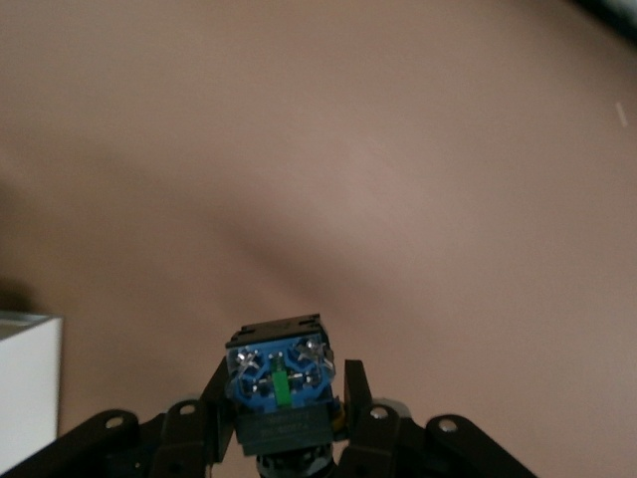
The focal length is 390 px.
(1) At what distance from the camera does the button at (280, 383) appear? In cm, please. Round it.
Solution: 13 centimeters or so.
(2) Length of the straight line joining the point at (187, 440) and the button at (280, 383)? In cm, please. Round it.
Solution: approx 3 centimeters
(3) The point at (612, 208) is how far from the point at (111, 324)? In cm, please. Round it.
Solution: Approximately 58 centimeters.
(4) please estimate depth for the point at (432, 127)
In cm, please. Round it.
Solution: 41 centimeters or so.
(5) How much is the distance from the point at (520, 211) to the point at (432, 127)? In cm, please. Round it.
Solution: Around 13 centimeters.
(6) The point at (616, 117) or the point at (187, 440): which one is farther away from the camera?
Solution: The point at (616, 117) sits farther back.
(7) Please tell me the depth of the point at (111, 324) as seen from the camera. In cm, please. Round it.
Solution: 45 centimeters.
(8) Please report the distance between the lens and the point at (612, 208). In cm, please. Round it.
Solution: 42 centimeters.
